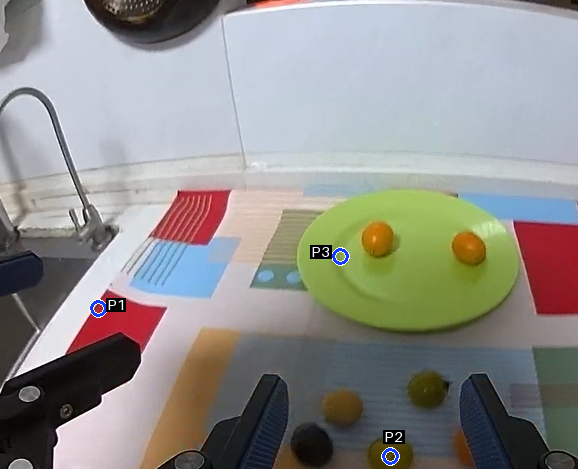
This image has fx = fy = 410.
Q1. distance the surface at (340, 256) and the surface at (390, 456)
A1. The real-world distance between the surface at (340, 256) and the surface at (390, 456) is approximately 0.226 m.

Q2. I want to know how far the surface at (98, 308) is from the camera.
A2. The depth of the surface at (98, 308) is 0.401 m.

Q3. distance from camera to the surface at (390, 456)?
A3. The distance between the lens and the surface at (390, 456) is 0.218 m.

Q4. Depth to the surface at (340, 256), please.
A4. The distance between the lens and the surface at (340, 256) is 0.413 m.

